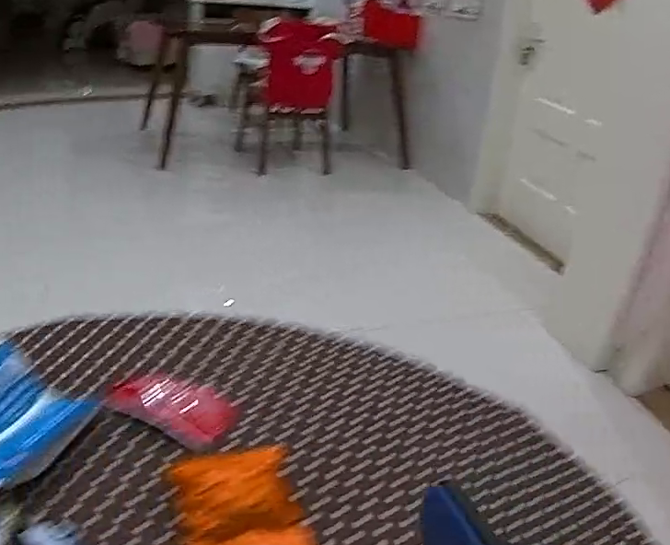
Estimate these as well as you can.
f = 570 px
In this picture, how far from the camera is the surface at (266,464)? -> Its depth is about 0.26 metres.
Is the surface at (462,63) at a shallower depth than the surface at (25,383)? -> Nope.
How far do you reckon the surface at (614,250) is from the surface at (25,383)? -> It's about 1.73 metres.
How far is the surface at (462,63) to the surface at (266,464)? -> Straight line: 2.86 metres.
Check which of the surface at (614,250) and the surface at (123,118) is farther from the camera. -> My answer is the surface at (123,118).
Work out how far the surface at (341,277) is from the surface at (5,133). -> Around 2.56 metres, point to point.
